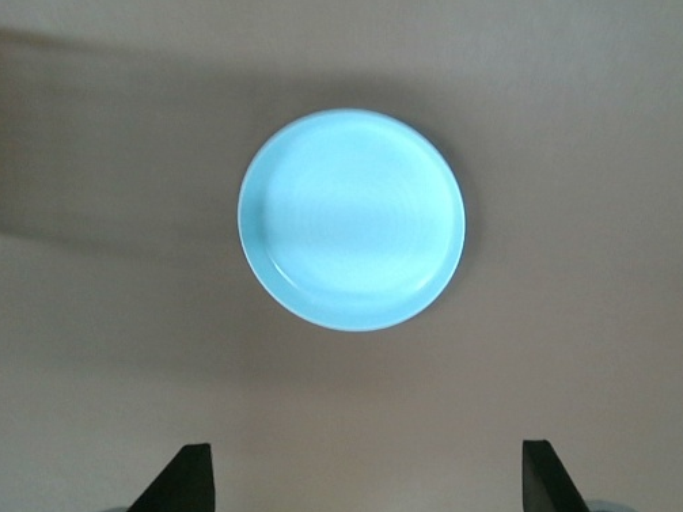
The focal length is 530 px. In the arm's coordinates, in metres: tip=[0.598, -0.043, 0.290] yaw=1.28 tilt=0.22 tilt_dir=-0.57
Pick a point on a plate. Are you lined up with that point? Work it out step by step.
Plate: pixel (352, 216)
Where the gripper would land: (407, 220)
Offset right in the image: about -0.046 m
Offset up in the image: about 0.003 m
Image right, in the arm's axes = (cos(yaw), sin(yaw)) = (cos(1.28), sin(1.28)) = (0.287, 0.958)
Image up, in the arm's axes = (-sin(yaw), cos(yaw)) = (-0.958, 0.287)
Move = offset right * image right + offset up * image up = -0.046 * (0.287, 0.958) + 0.003 * (-0.958, 0.287) = (-0.016, -0.043) m
Goal = tip + move = (0.598, -0.043) + (-0.016, -0.043) = (0.582, -0.086) m
Length of the move = sqrt((-0.016)^2 + (-0.043)^2) = 0.046 m
Lined up (within 0.02 m)? 0.046 >= 0.02, so no
